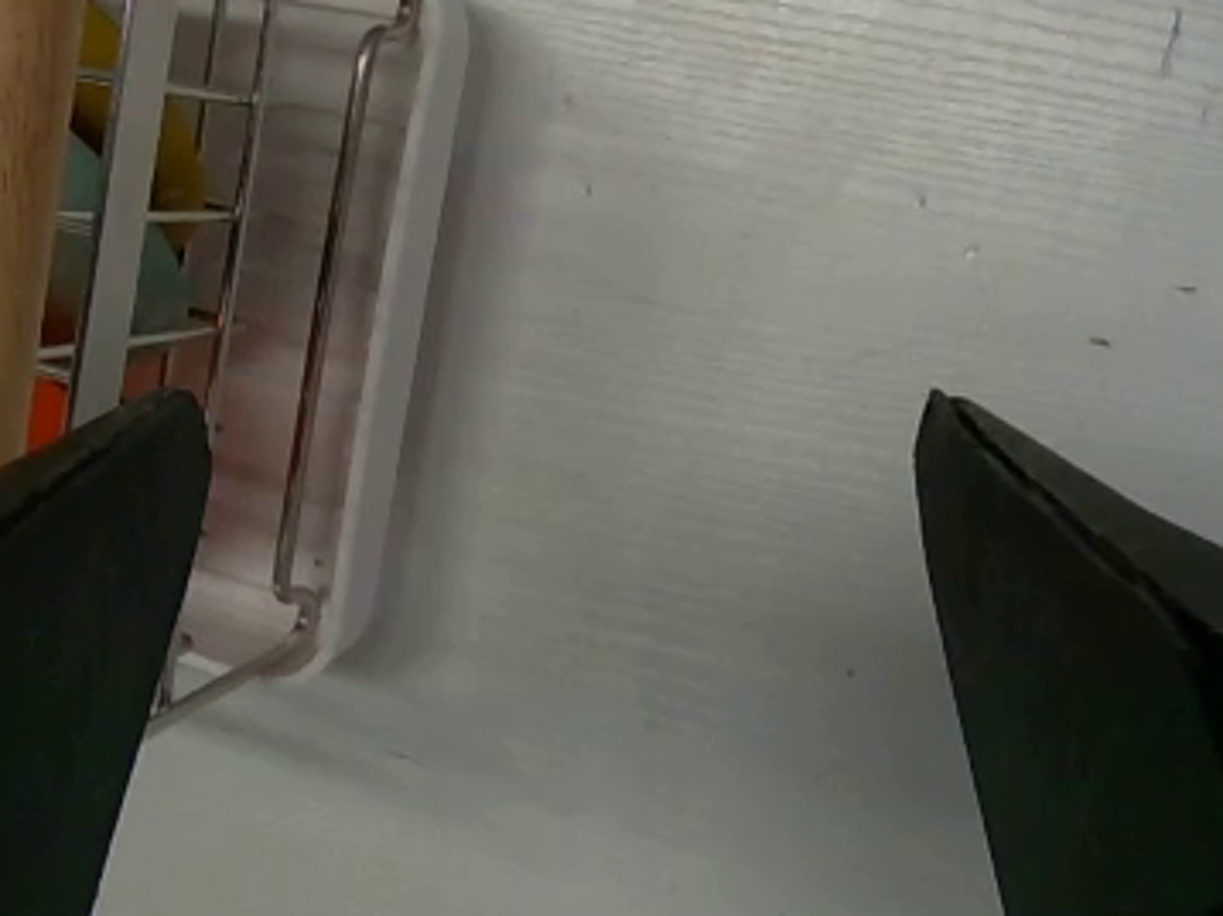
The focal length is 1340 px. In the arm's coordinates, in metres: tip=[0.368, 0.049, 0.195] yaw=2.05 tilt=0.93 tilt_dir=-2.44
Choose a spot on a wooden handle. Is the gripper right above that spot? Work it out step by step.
Wooden handle: pixel (18, 39)
Where the gripper would land: (802, 349)
Offset right in the image ~ -0.075 m
Offset up in the image ~ 0.047 m
Image right, in the arm's axes = (cos(yaw), sin(yaw)) = (cos(2.05), sin(2.05)) = (-0.461, 0.887)
Image up, in the arm's axes = (-sin(yaw), cos(yaw)) = (-0.887, -0.461)
Move = offset right * image right + offset up * image up = -0.075 * (-0.461, 0.887) + 0.047 * (-0.887, -0.461) = (-0.007, -0.088) m
Goal = tip + move = (0.368, 0.049) + (-0.007, -0.088) = (0.361, -0.039) m
Distance to move = sqrt((-0.007)**2 + (-0.088)**2) = 0.088 m
Lined up (within 0.02 m)? 0.088 >= 0.02, so no
